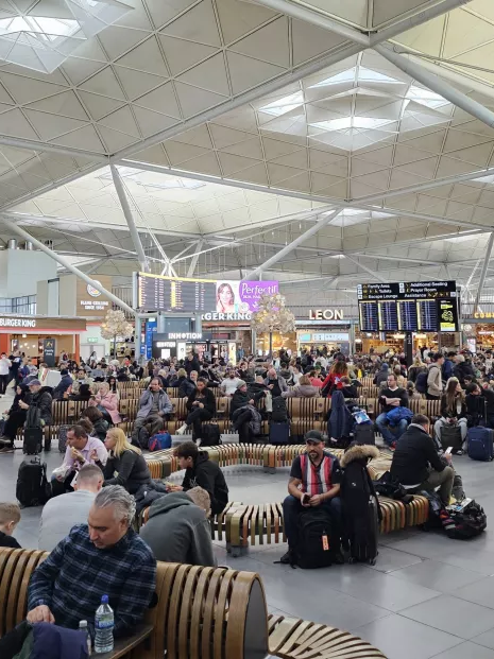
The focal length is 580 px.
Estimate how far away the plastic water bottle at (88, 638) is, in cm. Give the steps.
Edges: (79, 621), (90, 656)
Physical size ≈ 15.8 cm
Size in the image = sqrt((90 - 79)^2 + (656 - 621)^2) = 37 px
Depth = focal length * physical size / size in the image = 580 * 15.8 / 37 = 247.7 cm
